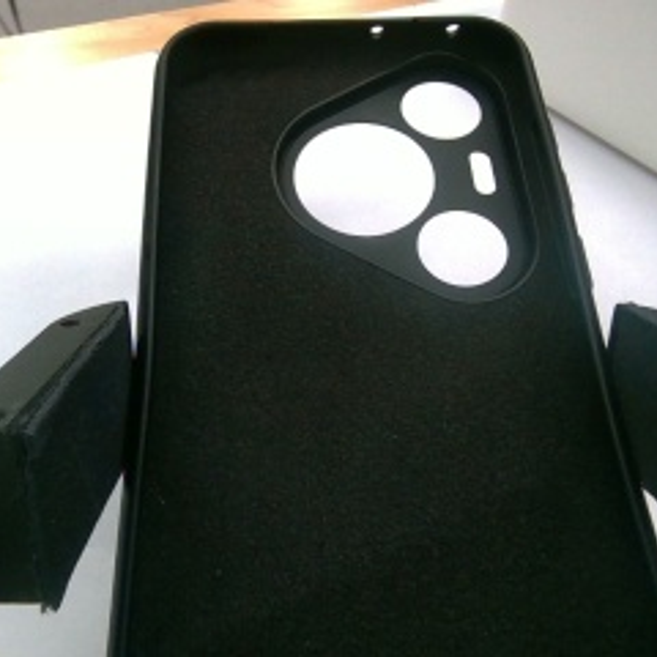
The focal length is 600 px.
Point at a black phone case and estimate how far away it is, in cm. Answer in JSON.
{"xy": [384, 507], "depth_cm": 8.0}
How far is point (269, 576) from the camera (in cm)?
7.7
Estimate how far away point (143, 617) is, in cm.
7.5
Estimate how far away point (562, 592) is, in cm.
7.6
